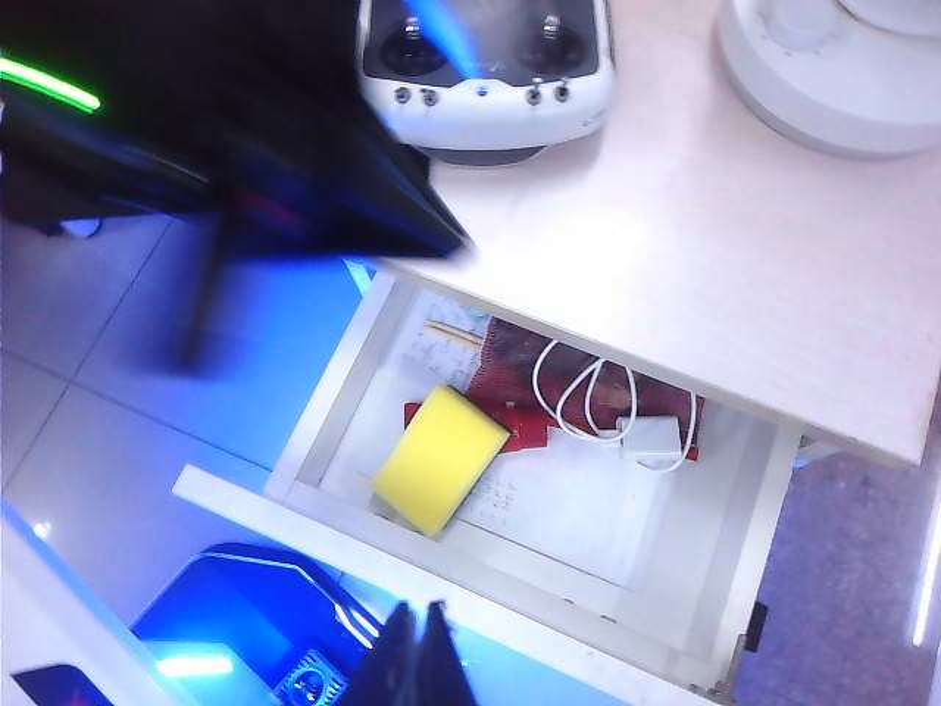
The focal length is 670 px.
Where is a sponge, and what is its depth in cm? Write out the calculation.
Location: (438, 459)
Edge pixels: (402, 435), (472, 486)
Span in pixels = √((472 − 402)² + (486 − 435)²) = 87 px
Actual span ≈ 7.0 cm
Depth = focal length × actual span ÷ span in pixels = 670 × 7.0 ÷ 87 = 53.9 cm
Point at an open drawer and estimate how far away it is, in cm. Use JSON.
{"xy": [743, 508], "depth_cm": 51.9}
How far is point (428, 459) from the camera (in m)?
0.532
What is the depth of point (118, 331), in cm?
124.5
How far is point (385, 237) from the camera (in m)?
0.216
